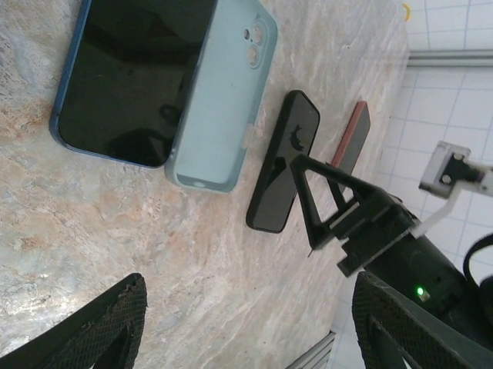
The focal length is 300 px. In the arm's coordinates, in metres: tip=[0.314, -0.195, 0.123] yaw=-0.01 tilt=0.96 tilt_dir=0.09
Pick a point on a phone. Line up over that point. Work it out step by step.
Phone: pixel (132, 77)
Where the gripper would land: (70, 200)
Gap right in the picture: about 0.042 m
Gap up in the picture: about 0.059 m
Picture right, in the arm's axes = (cos(yaw), sin(yaw)) = (cos(-0.01), sin(-0.01)) = (1.000, -0.010)
Picture up, in the arm's axes = (-sin(yaw), cos(yaw)) = (0.010, 1.000)
Move = gap right * picture right + gap up * picture up = 0.042 * (1.000, -0.010) + 0.059 * (0.010, 1.000) = (0.043, 0.059) m
Goal = tip + move = (0.314, -0.195) + (0.043, 0.059) = (0.357, -0.136) m
Distance to move = sqrt(0.043^2 + 0.059^2) = 0.073 m
Lined up before moving (within 0.02 m)? 0.073 >= 0.02, so no
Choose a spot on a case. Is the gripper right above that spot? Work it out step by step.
Case: pixel (223, 100)
Where the gripper would land: (70, 200)
Gap right in the picture: about 0.125 m
Gap up in the picture: about 0.038 m
Picture right, in the arm's axes = (cos(yaw), sin(yaw)) = (cos(-0.01), sin(-0.01)) = (1.000, -0.010)
Picture up, in the arm's axes = (-sin(yaw), cos(yaw)) = (0.010, 1.000)
Move = gap right * picture right + gap up * picture up = 0.125 * (1.000, -0.010) + 0.038 * (0.010, 1.000) = (0.125, 0.037) m
Goal = tip + move = (0.314, -0.195) + (0.125, 0.037) = (0.439, -0.158) m
Distance to move = sqrt(0.125^2 + 0.037^2) = 0.130 m
Lined up (within 0.02 m)? 0.130 >= 0.02, so no
